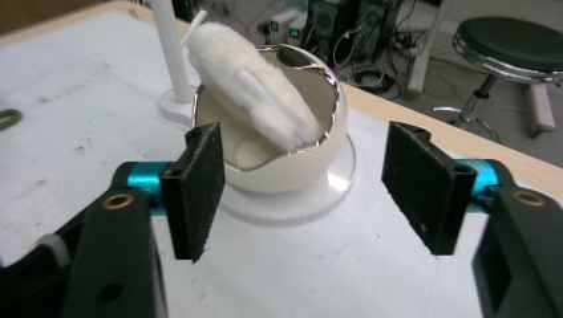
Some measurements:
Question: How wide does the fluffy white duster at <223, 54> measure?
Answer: Close to 3.6cm.

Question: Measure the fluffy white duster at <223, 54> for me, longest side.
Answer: Best guess, 10.7cm.

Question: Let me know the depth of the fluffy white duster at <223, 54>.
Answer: Maybe 17.9cm.

